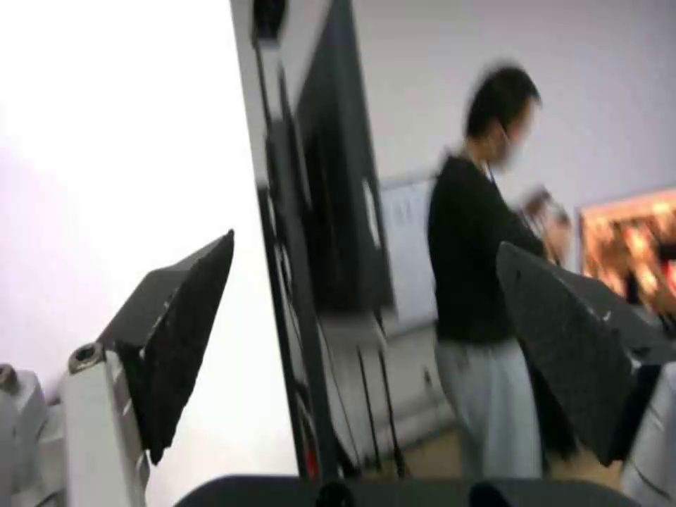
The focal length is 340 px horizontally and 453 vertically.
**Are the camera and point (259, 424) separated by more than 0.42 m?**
yep

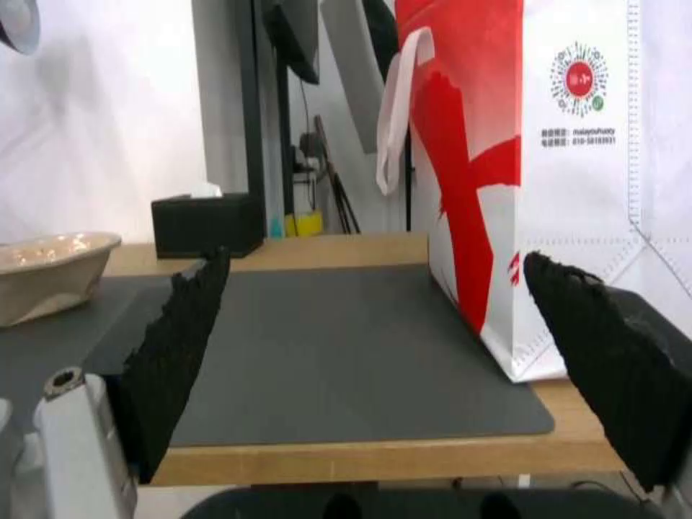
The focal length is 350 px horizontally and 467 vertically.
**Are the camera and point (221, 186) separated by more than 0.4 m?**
yep

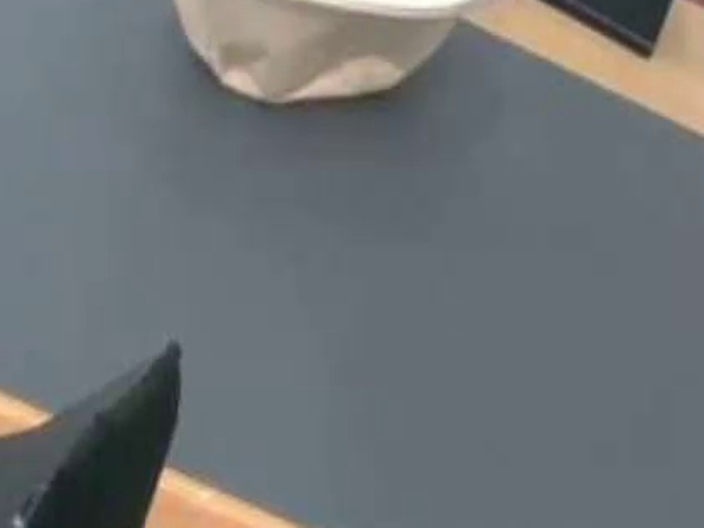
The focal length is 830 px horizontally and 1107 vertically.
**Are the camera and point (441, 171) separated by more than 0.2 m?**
yep

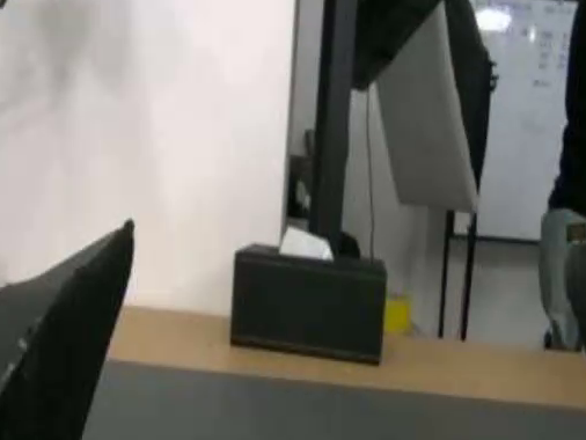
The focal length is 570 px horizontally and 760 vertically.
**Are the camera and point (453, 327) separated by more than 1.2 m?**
yep

